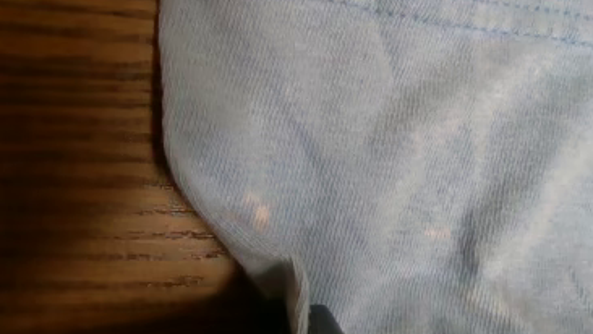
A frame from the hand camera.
Operator: Report the depth value at point (311, 47). Report lengths in cm.
Robot: 9.9 centimeters
Operator: Guess how far point (375, 231) is from the lens. Report lengths in cm.
Robot: 10.5 centimeters
Operator: camera to point (381, 62) distance pls
Report lengths in cm.
Robot: 10.5 centimeters
Operator: How far does the camera sit from point (579, 120)? Report lengths in cm.
Robot: 12.2 centimeters
Operator: how far apart point (107, 188) and point (311, 47)
Report lengths in cm.
Robot: 4.5 centimeters
Operator: Estimate the camera's range to point (324, 112). Report lengths in cm.
Robot: 10.1 centimeters
Operator: what depth is point (242, 299) at
Report lengths in cm.
Robot: 10.0 centimeters
